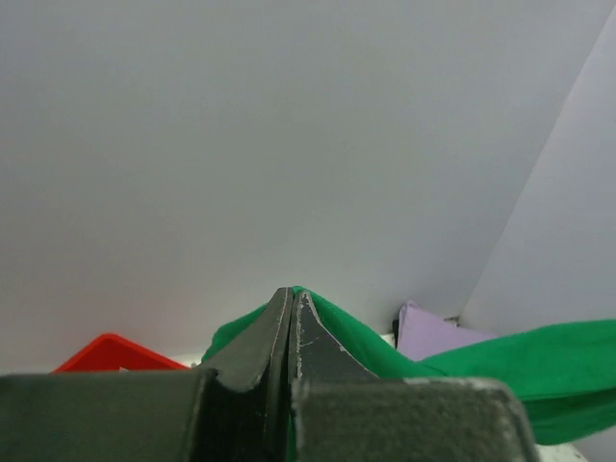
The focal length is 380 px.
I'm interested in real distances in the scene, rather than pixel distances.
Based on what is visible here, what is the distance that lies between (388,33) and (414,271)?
0.552 m

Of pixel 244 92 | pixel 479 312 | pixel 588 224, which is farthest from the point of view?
pixel 479 312

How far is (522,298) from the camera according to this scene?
3.086ft

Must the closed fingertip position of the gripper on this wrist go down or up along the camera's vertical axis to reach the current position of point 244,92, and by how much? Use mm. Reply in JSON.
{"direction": "up", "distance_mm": 243}

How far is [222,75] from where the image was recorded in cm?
55.3

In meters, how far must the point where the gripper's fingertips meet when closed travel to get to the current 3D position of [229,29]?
0.503

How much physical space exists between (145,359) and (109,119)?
1.335 feet

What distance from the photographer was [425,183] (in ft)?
2.648

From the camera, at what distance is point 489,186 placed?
0.885 m

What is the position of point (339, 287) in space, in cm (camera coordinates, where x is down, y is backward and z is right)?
(12.2, -86.7, 5.8)

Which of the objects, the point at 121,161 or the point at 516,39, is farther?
the point at 516,39

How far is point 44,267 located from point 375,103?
618 millimetres

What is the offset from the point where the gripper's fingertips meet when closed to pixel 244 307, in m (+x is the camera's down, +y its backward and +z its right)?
(0.130, -0.644, -0.138)

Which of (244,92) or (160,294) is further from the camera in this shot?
(160,294)

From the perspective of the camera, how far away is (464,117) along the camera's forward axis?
75.6 cm

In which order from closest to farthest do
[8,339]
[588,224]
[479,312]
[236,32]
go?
[236,32], [8,339], [588,224], [479,312]

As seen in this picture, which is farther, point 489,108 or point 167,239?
point 489,108

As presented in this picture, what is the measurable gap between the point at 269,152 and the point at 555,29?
2.025 ft

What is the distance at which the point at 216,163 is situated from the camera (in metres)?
0.616

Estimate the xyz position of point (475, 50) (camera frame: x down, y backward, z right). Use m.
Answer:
(-0.340, -0.688, 0.300)

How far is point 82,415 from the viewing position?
3.1cm

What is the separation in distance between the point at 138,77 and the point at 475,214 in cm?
77.5

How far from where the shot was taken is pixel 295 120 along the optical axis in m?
0.630

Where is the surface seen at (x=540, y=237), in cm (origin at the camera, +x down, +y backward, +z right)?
(0.7, -89.8, 54.6)

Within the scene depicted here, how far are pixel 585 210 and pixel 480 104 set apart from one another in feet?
1.093

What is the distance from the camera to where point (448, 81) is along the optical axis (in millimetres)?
699

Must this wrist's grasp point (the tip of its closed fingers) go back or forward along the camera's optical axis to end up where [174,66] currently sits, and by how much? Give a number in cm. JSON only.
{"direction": "forward", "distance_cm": 37.6}
